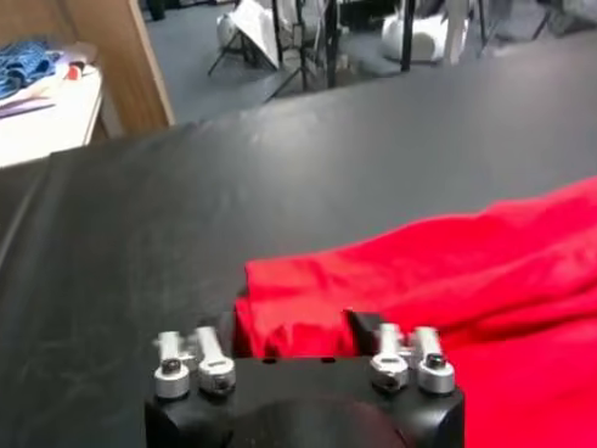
Operator: how far away is the spot at pixel (356, 28) from the camera in this shot
Robot: 3689 mm
Operator: Let me know the depth of the spot at pixel (420, 300).
Robot: 283 mm
Operator: The spot at pixel (141, 54) and the spot at pixel (7, 63): which one is nearer to the camera?
Robot: the spot at pixel (7, 63)
